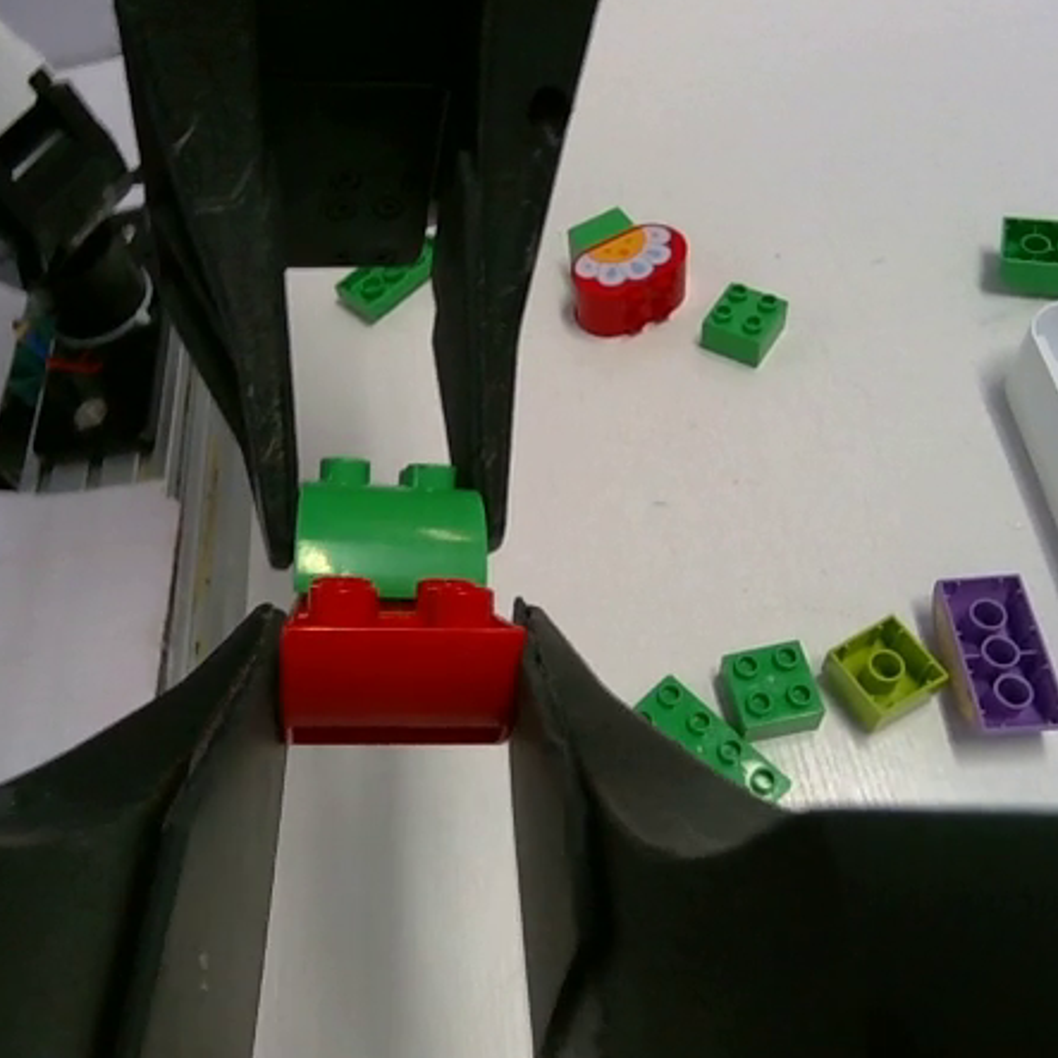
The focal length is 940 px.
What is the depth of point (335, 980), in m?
0.36
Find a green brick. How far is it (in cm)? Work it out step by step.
Pixel: (672, 708)
Edges: (651, 691), (779, 794)
Apparent size = √((779 − 651)² + (794 − 691)²) = 164 px
True size ≈ 6.2 cm
Depth = focal length × true size / apparent size = 940 × 6.2 / 164 = 35.5 cm
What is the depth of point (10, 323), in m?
0.59
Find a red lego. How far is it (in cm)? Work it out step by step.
Pixel: (416, 672)
Edges: (280, 661), (519, 661)
Apparent size = 519 − 280 = 239 px
True size ≈ 3.0 cm
Depth = focal length × true size / apparent size = 940 × 3.0 / 239 = 11.8 cm
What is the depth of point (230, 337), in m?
0.16
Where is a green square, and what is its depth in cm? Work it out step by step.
Pixel: (880, 672)
Edges: (844, 704), (917, 643)
Apparent size = √((917 − 844)² + (704 − 643)²) = 95 px
True size ≈ 3.8 cm
Depth = focal length × true size / apparent size = 940 × 3.8 / 95 = 37.6 cm
